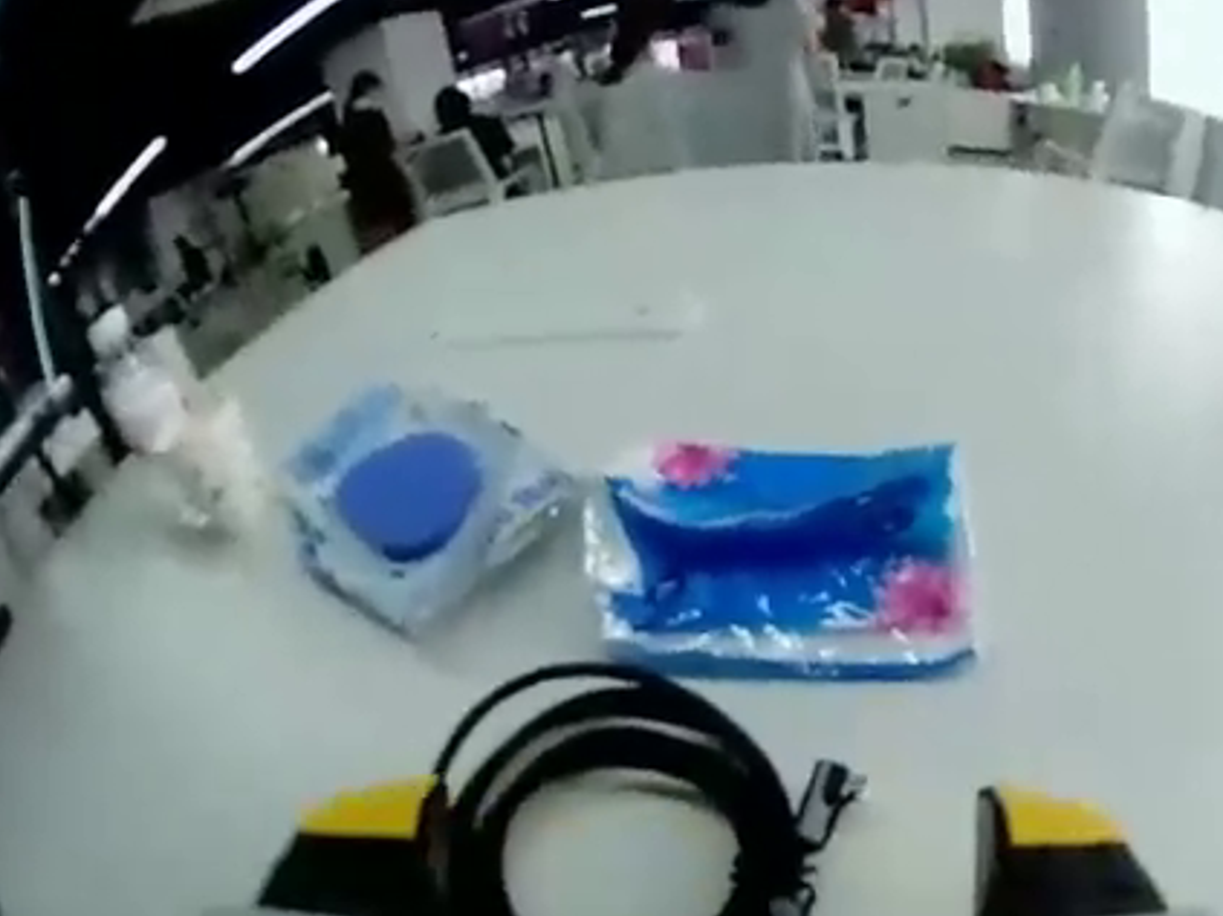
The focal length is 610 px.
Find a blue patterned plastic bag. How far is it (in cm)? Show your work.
Location: (787, 559)
Edge pixels: (585, 560), (970, 560)
Size in pixels = 970 - 585 = 385 px
True size ≈ 13.9 cm
Distance = focal length × true size / size in pixels = 610 × 13.9 / 385 = 22.0 cm
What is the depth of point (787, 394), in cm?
31.7
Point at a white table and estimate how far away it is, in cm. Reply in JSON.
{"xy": [1198, 492], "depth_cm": 21.8}
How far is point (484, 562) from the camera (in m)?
0.23
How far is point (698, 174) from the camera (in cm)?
82.2
